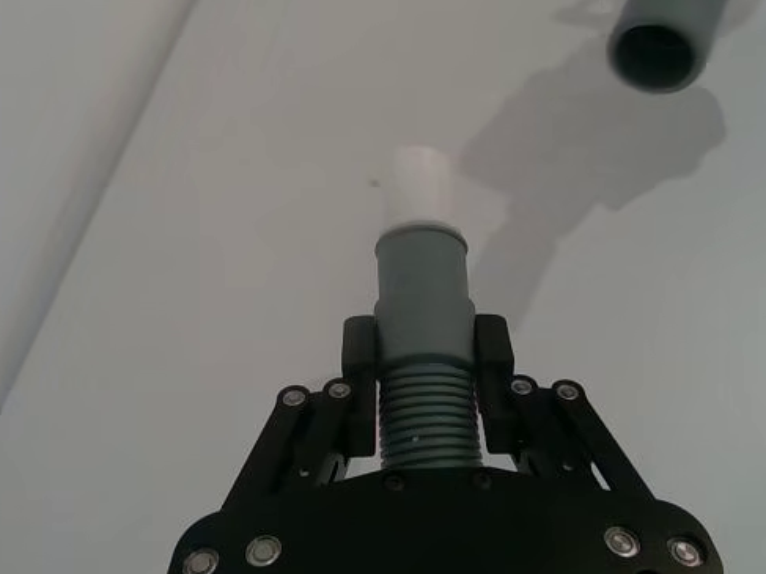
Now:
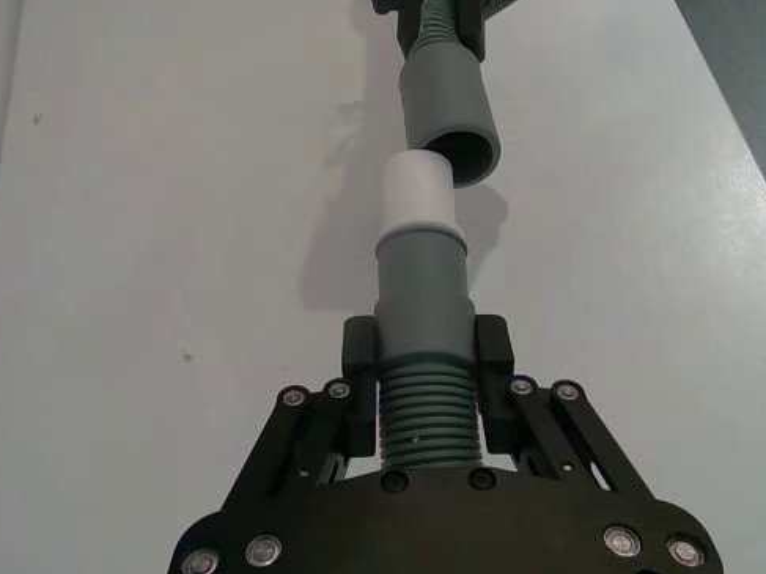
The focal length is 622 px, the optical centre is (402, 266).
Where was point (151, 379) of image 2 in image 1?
[339, 197]
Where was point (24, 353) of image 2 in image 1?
[214, 127]
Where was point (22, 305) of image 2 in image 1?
[227, 80]
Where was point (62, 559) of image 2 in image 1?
[195, 339]
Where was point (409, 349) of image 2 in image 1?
moved
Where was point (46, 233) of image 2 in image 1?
[272, 17]
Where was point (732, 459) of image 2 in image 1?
out of view
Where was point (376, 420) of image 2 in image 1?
on the gripper
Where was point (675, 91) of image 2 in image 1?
out of view
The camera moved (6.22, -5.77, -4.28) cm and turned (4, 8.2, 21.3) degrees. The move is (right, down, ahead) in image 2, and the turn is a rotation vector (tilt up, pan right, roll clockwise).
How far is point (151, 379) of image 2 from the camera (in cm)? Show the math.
Same point in image 1: (339, 197)
Lens distortion: small
Without the rotation = (339, 197) rotated by (-4, -8.2, -21.3) degrees = (236, 283)
Parallax in y = 283 − 379 = -96 px
Pixels from centre = 283 − 266 = 17 px
Depth = (focal length × move down − pixels from centre × move ahead) ÷ parallax = (622 × (-5.77) − 17 × (-4.28)) ÷ (-96) = (-3588.94 − (-72.76)) ÷ (-96) = -3516.18 ÷ (-96) = 36.6 cm
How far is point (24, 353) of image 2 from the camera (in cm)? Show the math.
Same point in image 1: (214, 127)
Lens distortion: small
Without the rotation = (214, 127) rotated by (-4, -8.2, -21.3) degrees = (83, 262)
Parallax in y = 262 − 353 = -91 px
Pixels from centre = 262 − 266 = -4 px
Depth = (focal length × move down − pixels from centre × move ahead) ÷ parallax = (622 × (-5.77) − (-4) × (-4.28)) ÷ (-91) = (-3588.94 − 17.12) ÷ (-91) = -3606.06 ÷ (-91) = 39.6 cm
